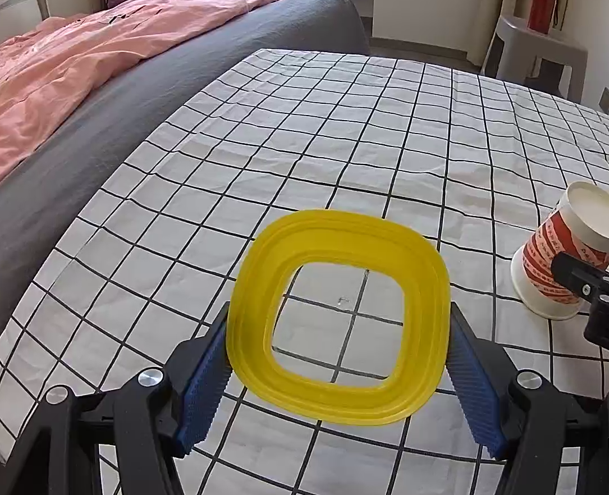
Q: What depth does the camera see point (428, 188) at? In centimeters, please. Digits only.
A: 28.9
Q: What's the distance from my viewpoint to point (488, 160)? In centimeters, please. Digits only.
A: 31.4
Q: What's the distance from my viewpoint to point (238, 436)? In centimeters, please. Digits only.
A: 17.1
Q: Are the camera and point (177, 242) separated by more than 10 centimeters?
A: Yes
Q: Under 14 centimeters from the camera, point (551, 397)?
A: Yes
